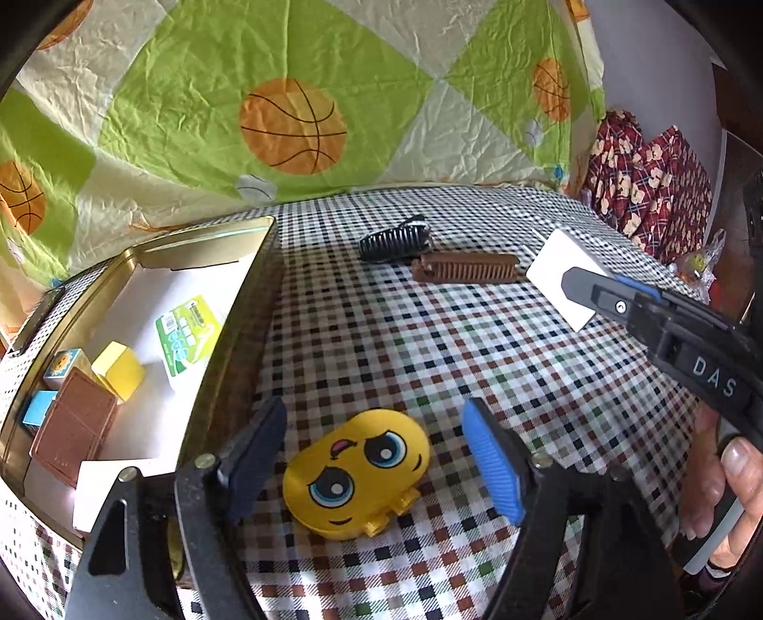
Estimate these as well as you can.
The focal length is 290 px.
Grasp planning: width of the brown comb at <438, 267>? To grasp the brown comb at <438, 267>, the gripper must open about 2.7 cm.
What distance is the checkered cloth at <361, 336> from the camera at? Measured from the camera, the checkered cloth at <361, 336> is 20.1 cm away.
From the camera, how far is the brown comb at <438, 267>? The distance from the camera to the brown comb at <438, 267> is 24.3 cm.
